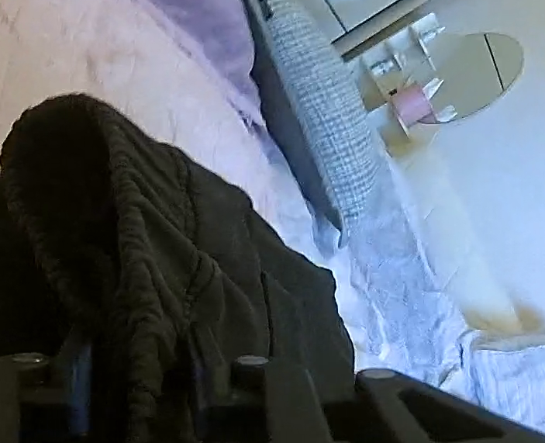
<question>Tell me the distance from the camera to the point at (248,102). Use meters.</question>
<answer>About 0.80 metres.</answer>
<question>The point at (529,176) or the point at (436,109), farther from camera?</question>
<answer>The point at (436,109).</answer>
<question>Checking: how far is the point at (248,102) from the point at (436,109), in meters?</question>
<answer>About 1.51 metres.</answer>
<question>Estimate the camera's range to the point at (470,263). Use meters.</question>
<answer>About 1.54 metres.</answer>
